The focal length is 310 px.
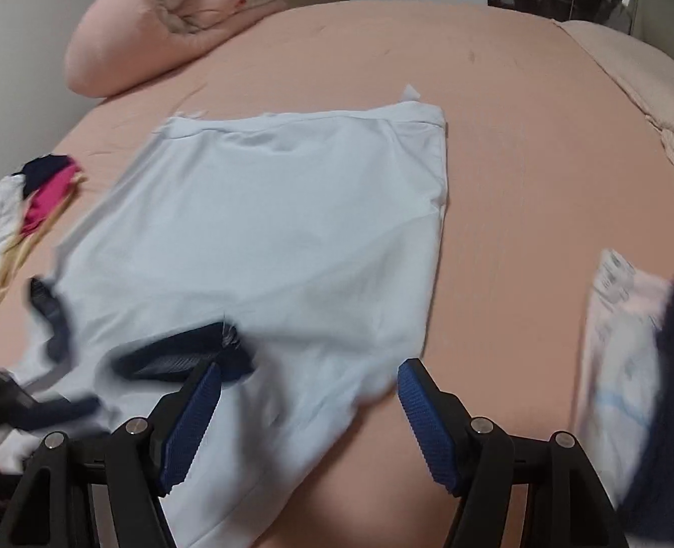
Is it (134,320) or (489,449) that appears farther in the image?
(134,320)

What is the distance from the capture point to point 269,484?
112 mm

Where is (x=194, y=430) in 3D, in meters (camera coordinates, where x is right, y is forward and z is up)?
(-0.043, 0.079, -0.048)

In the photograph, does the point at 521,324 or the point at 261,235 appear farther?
the point at 261,235

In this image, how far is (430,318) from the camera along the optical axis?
5.92 inches

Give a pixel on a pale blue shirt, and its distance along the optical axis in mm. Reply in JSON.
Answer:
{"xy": [261, 233], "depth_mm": 194}

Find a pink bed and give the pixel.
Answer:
(513, 98)

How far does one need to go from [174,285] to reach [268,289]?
2.78 inches

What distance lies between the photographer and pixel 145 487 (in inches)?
1.71

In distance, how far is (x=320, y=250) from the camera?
17.7 cm

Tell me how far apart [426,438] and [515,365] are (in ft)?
0.256

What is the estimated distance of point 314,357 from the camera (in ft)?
0.470

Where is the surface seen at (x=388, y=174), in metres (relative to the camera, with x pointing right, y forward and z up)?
(0.035, 0.201, 0.067)

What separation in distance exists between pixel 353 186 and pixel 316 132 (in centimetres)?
7.6

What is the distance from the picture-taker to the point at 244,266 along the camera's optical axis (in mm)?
182

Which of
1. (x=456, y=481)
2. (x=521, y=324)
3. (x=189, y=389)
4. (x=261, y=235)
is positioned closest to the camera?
(x=456, y=481)

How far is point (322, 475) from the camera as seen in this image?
4.67 inches

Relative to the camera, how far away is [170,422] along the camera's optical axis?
0.226 feet
